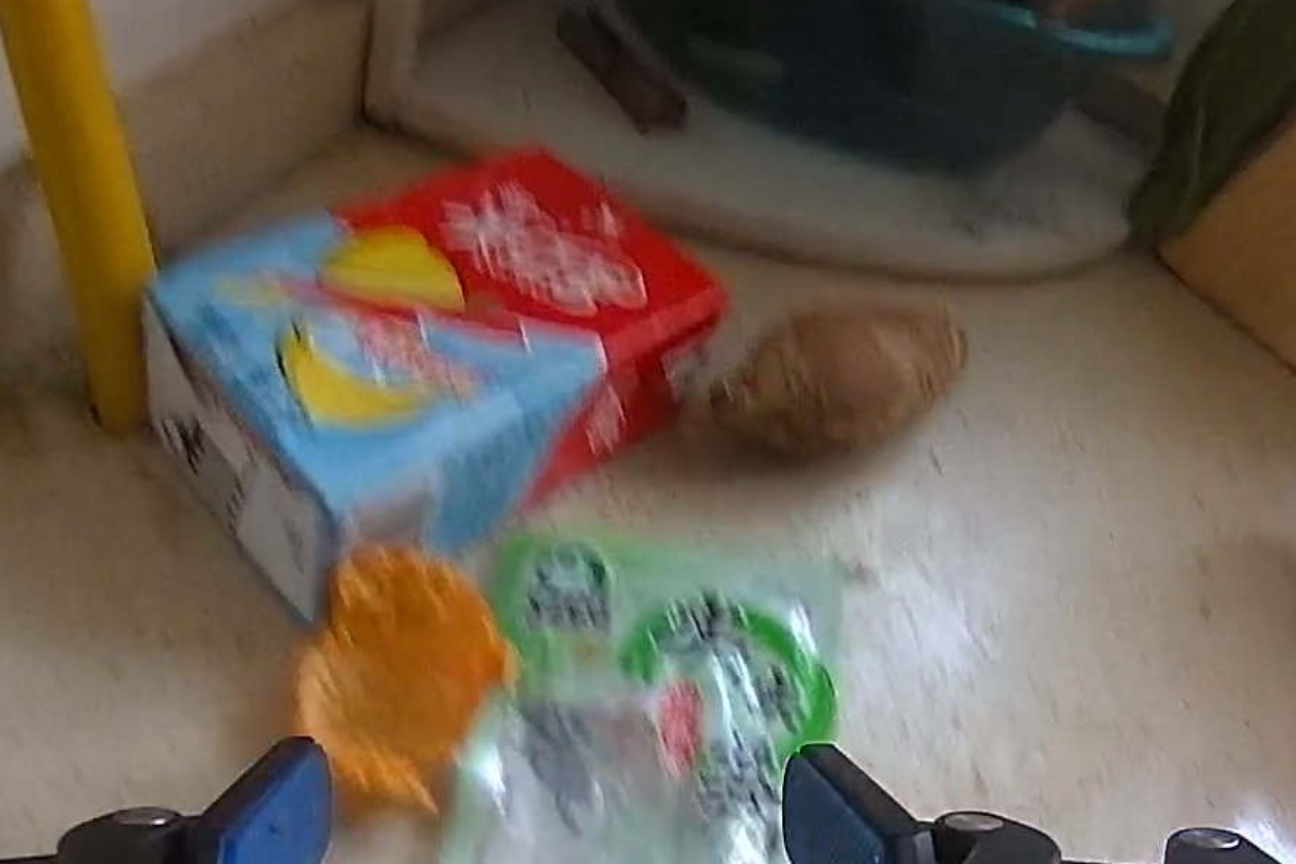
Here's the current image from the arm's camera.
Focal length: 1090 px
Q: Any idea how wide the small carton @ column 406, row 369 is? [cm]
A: I'd say 7.1 centimetres.
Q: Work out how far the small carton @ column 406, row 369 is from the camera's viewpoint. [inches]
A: Its depth is about 7.7 inches.
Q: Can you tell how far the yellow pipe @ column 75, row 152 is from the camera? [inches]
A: It's 7.0 inches away.
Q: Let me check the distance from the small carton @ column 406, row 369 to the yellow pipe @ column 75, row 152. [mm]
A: 74 millimetres or so.
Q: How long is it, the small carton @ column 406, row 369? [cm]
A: About 11.4 centimetres, I think.
